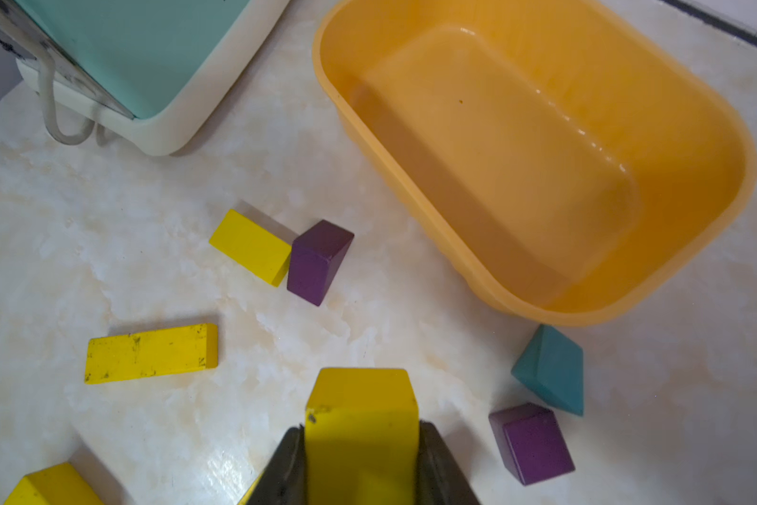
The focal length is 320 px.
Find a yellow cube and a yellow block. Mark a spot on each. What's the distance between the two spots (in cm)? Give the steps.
Yellow cube: at (362, 407), depth ≈ 8.5 cm
Yellow block: at (182, 350), depth ≈ 22.1 cm
Difference across the image ≈ 12.7 cm
Depth difference = 22.1 - 8.5 = 13.6 cm
Total distance = √(difference across the image² + depth difference²) = √(12.7² + 13.6²) = 18.6 cm
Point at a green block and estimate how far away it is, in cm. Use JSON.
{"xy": [549, 365], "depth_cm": 18.4}
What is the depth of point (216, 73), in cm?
26.0
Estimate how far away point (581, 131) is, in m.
0.239
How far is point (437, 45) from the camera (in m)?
0.273
